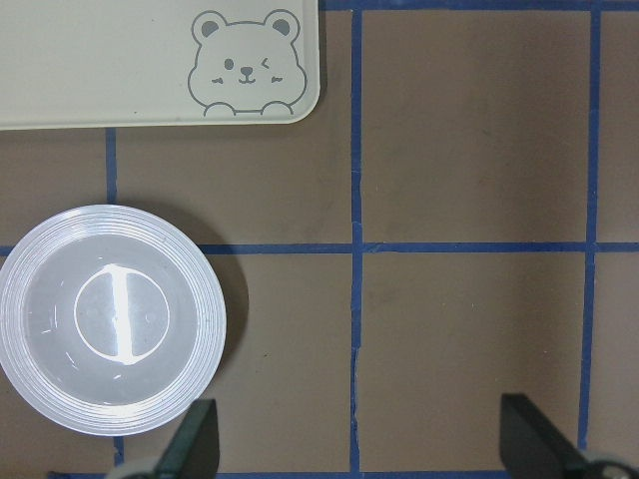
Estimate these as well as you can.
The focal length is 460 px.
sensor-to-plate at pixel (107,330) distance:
47.1 cm.
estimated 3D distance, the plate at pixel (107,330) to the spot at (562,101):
51.4 cm.
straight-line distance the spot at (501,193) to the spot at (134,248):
36.9 cm.
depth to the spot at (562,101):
46.4 cm.
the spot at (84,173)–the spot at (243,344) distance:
23.5 cm.
